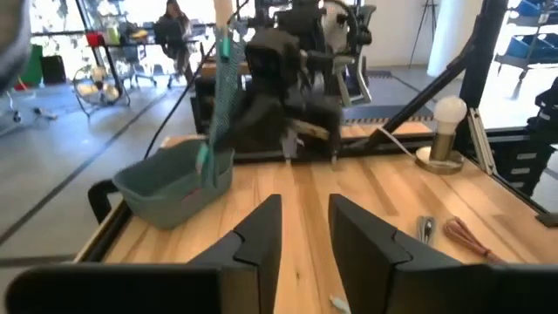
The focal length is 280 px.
the teal strip near column 221, row 96 observed depth: 0.27 meters
the spot at pixel column 146, row 96 observed depth: 4.16 meters
est. distance the spot at pixel column 336, row 189 to the teal strip near column 221, row 96: 0.37 meters
distance camera to the spot at pixel column 540, row 209: 0.49 meters
